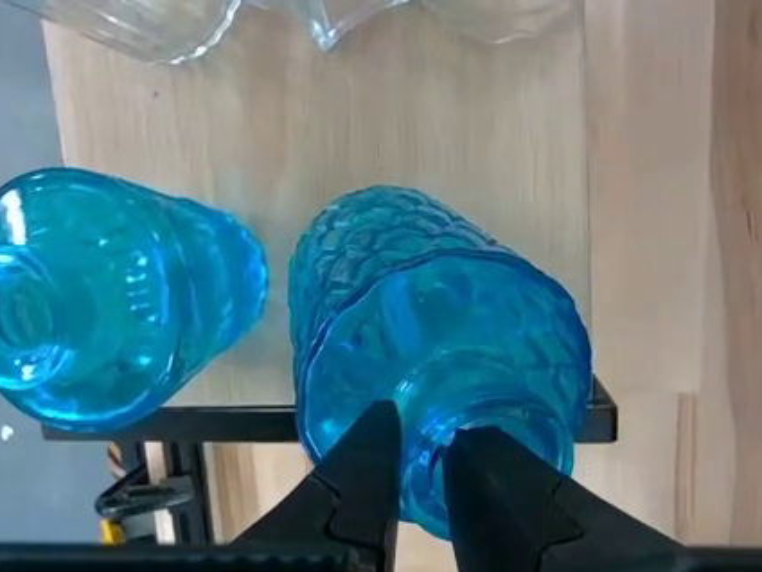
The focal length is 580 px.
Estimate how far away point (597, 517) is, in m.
0.065
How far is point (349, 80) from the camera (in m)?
0.201
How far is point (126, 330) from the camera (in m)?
0.145
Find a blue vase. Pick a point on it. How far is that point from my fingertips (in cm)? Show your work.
Where the fingertips would meet: at (428, 430), depth ~ 11.0 cm
Blue vase: at (108, 285), depth ~ 14.2 cm
Forward = object depth - fingertip depth = 14.2 - 11.0 = 3.2 cm
Right of the fingertips ~ -7.5 cm
Down from the fingertips ~ -3.0 cm
Distance = sqrt(forward**2 + right**2 + down**2) = sqrt(3.2**2 + (-7.5)**2 + (-3.0)**2) = 8.7 cm
